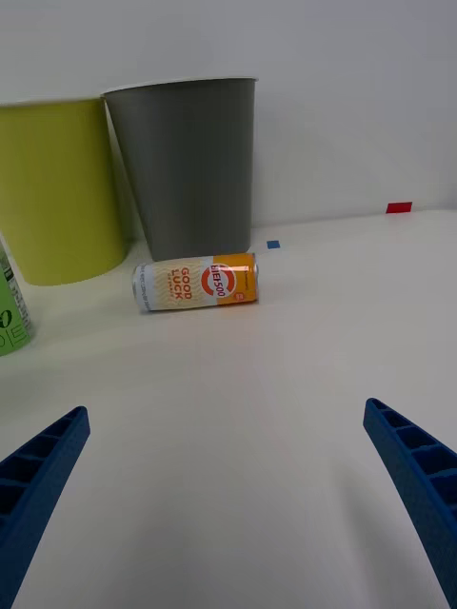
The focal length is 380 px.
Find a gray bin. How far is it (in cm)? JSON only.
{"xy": [187, 166], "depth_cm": 45.8}
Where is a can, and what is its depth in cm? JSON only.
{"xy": [195, 284], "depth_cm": 39.2}
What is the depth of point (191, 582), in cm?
17.0
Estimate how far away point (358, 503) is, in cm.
19.5
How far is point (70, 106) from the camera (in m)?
0.443
